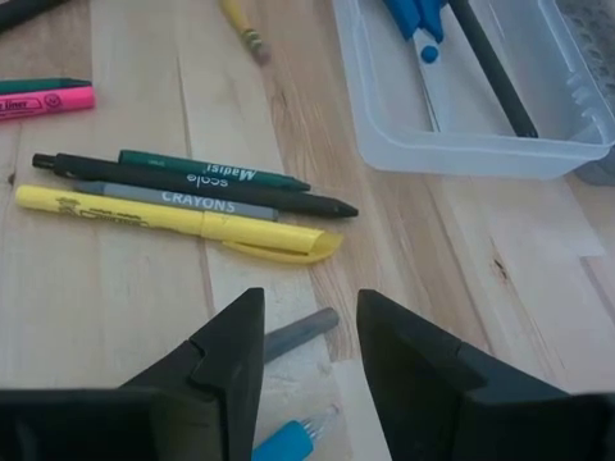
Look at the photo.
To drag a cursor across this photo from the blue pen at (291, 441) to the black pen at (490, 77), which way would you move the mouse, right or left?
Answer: right
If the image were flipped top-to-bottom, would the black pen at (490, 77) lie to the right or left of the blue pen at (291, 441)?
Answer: right
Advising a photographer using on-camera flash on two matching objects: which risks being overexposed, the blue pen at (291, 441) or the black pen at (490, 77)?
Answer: the blue pen
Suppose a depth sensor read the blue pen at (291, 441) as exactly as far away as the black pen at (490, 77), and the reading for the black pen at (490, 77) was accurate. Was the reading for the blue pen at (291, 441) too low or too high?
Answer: too high
